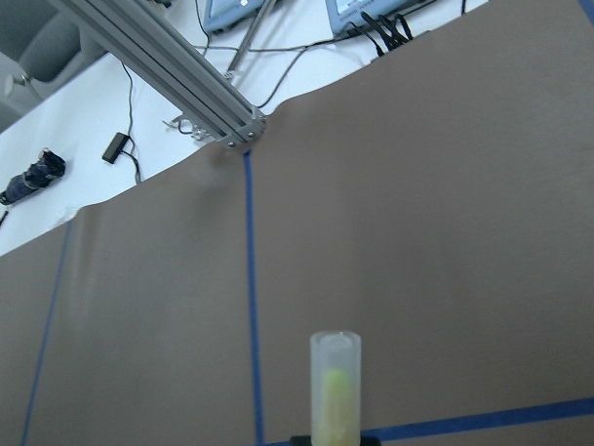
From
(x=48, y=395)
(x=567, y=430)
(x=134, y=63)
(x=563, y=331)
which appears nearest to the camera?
(x=567, y=430)

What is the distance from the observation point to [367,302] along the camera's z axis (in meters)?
0.43

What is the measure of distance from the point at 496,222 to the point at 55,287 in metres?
0.73

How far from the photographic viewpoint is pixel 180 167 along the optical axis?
69.3 centimetres

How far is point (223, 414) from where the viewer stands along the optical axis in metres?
0.47

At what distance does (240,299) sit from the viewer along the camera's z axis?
1.741 feet

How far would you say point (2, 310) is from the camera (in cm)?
87.0

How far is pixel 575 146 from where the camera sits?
0.39m

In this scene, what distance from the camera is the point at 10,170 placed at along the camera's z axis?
4.206ft

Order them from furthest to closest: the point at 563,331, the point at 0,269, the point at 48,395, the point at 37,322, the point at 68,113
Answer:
1. the point at 68,113
2. the point at 0,269
3. the point at 37,322
4. the point at 48,395
5. the point at 563,331

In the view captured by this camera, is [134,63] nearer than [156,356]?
Yes

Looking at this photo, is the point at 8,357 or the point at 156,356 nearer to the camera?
the point at 156,356

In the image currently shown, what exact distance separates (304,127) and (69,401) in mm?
497

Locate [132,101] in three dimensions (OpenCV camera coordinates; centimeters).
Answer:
(-37.7, -27.7, 102.6)

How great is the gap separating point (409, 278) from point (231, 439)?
0.24 m

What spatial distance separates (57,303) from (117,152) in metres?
0.33

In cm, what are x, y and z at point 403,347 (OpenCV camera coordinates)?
(9.2, 10.8, 39.1)

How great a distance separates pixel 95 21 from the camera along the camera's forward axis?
1.453ft

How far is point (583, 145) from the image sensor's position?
383 millimetres

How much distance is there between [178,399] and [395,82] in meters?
0.45

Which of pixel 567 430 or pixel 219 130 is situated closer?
pixel 567 430

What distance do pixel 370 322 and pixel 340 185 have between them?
0.17m

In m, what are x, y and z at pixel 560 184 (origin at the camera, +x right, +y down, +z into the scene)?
(0.222, -0.032, 0.379)
